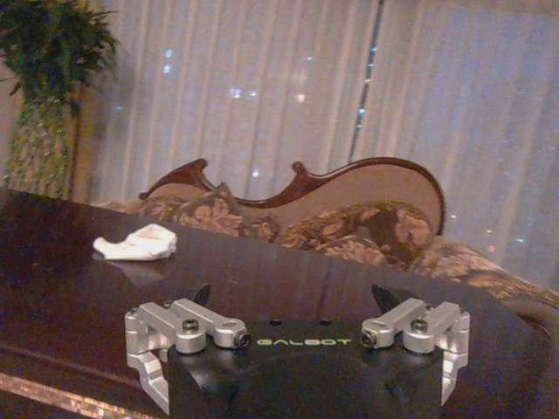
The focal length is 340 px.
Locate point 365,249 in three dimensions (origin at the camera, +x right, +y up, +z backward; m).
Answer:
(0.395, -0.166, -1.503)

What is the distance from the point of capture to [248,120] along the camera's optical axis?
8.325 ft

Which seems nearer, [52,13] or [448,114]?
[52,13]

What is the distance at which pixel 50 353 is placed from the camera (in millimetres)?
259

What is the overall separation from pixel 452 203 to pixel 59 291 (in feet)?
8.309

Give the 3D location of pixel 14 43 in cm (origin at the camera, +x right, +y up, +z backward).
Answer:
(-137.5, 88.7, -178.2)

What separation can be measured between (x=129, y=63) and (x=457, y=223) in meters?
2.723

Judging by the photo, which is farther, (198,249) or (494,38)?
(494,38)

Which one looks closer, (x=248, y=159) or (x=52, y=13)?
(x=52, y=13)

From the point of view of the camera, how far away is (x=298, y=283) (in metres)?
0.491

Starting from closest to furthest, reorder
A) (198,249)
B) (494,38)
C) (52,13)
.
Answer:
(198,249), (52,13), (494,38)

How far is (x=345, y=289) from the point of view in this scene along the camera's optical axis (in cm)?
50.3

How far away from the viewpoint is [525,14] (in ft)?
7.312

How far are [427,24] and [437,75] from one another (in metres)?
0.355

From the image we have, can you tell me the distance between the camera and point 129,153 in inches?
106.47

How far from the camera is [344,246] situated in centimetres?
151.9

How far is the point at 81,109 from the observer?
261.7cm

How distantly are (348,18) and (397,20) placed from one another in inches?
13.25

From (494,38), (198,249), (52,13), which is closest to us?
(198,249)

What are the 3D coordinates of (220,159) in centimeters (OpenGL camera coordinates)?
(-42.1, 39.9, -260.8)

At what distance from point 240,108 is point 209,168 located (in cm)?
51.2

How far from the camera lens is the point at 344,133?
2.449 metres

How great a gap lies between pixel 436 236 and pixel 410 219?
0.181 meters
